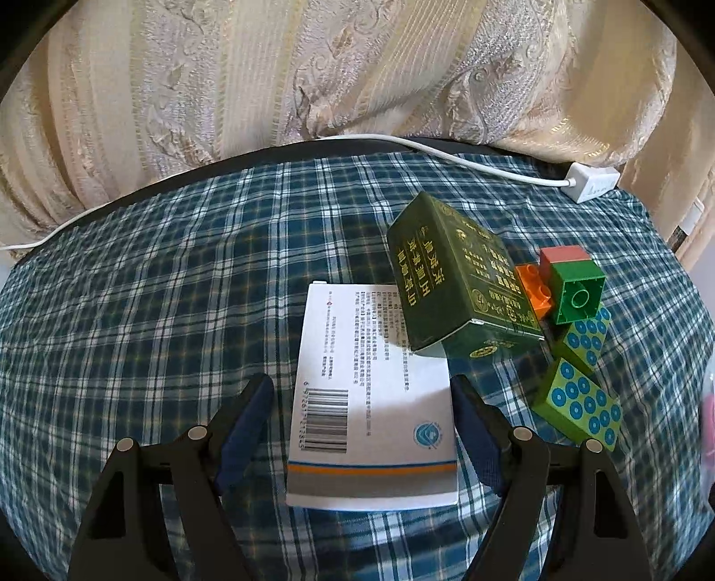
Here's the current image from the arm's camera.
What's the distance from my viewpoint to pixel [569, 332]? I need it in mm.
124 mm

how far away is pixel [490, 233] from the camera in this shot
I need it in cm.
13.2 cm

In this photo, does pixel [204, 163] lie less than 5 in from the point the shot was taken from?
no

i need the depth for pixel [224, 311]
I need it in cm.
14.6 cm

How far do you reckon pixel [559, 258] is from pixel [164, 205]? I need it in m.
0.339 m

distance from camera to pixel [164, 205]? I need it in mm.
217 mm

